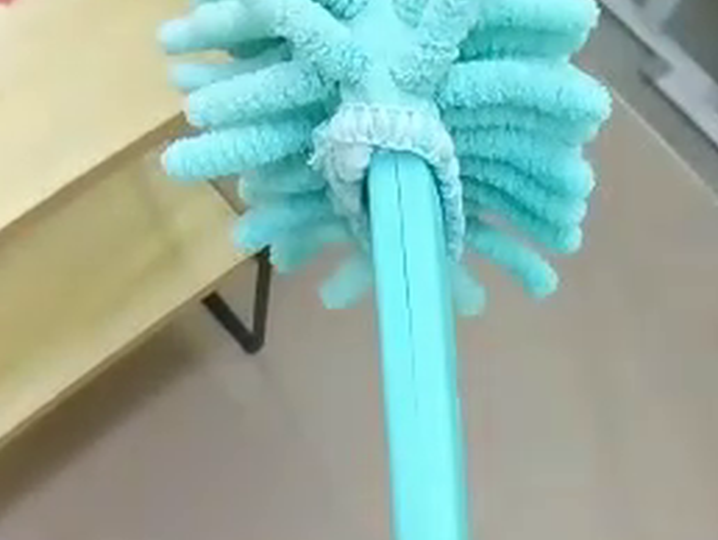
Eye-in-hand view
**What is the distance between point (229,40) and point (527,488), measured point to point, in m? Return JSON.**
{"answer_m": 0.607}

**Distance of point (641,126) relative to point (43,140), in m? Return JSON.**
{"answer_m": 0.626}

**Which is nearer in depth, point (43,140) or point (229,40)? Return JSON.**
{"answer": "point (229,40)"}

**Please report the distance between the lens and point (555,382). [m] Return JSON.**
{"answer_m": 0.748}

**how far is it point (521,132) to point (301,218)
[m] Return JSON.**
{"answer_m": 0.035}

